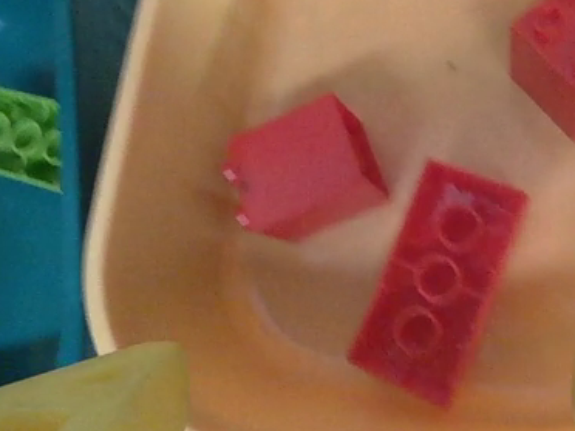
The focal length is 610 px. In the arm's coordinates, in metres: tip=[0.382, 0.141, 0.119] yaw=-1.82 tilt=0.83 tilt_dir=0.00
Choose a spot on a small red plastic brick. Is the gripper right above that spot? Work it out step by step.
Small red plastic brick: at (422, 325)
Where the gripper would land: (454, 365)
Gap right in the picture ~ -0.008 m
Gap up in the picture ~ 0.011 m
Picture right, in the arm's axes = (cos(yaw), sin(yaw)) = (cos(-1.82), sin(-1.82)) = (-0.247, -0.969)
Picture up, in the arm's axes = (-sin(yaw), cos(yaw)) = (0.969, -0.247)
Move = gap right * picture right + gap up * picture up = -0.008 * (-0.247, -0.969) + 0.011 * (0.969, -0.247) = (0.013, 0.005) m
Goal = tip + move = (0.382, 0.141) + (0.013, 0.005) = (0.395, 0.146) m
Length of the move = sqrt(0.013**2 + 0.005**2) = 0.014 m
Lined up (within 0.02 m)? 0.014 < 0.02, so yes
